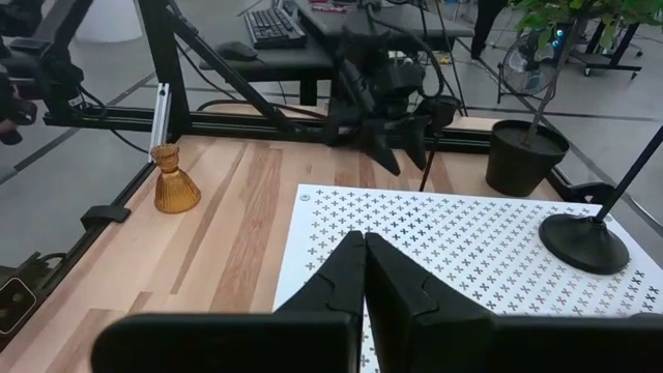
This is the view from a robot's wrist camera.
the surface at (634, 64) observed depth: 4.062 meters
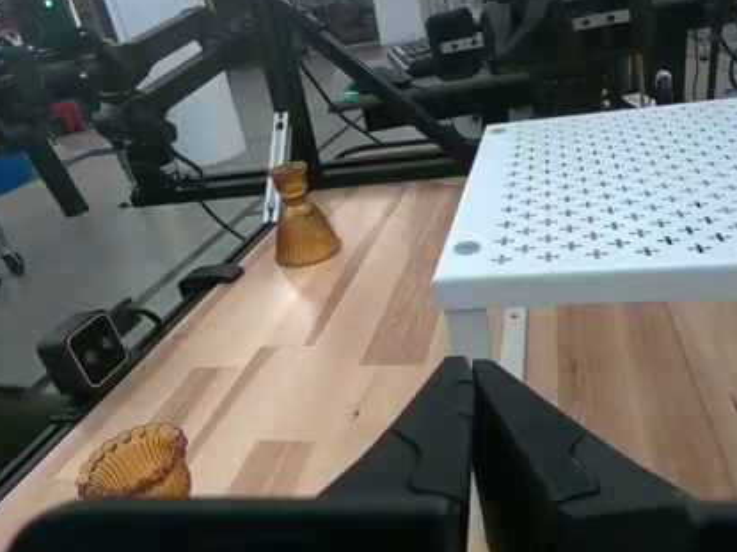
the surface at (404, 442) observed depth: 0.070 meters
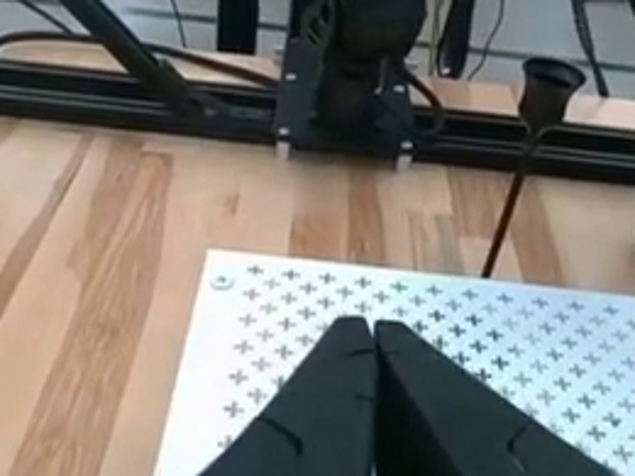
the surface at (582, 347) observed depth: 0.336 meters
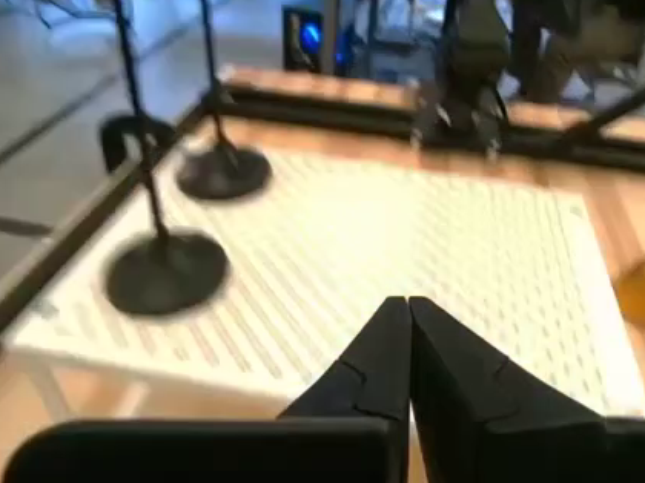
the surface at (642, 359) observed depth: 0.440 meters
